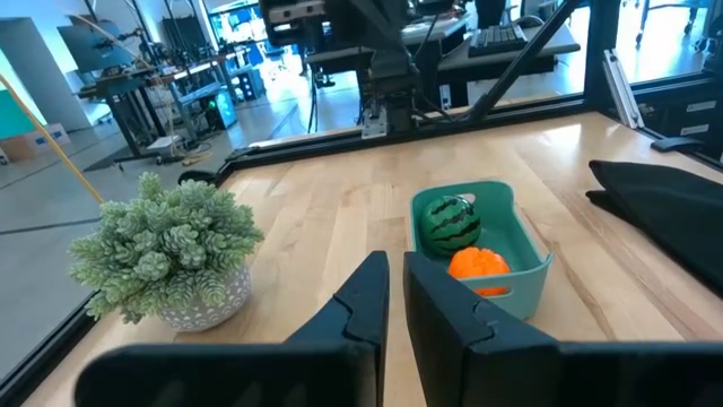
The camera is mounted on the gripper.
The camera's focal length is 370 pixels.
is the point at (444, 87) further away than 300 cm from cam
No

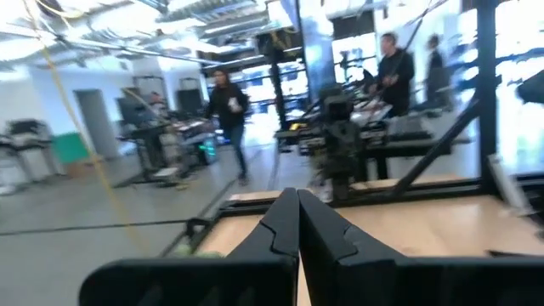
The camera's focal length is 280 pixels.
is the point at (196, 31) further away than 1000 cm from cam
No

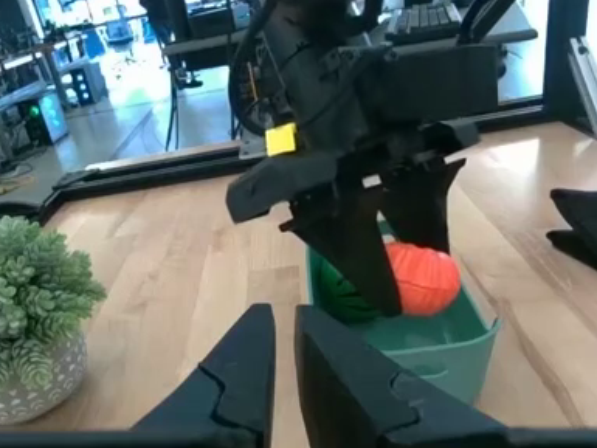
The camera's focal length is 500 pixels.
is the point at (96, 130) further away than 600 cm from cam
No

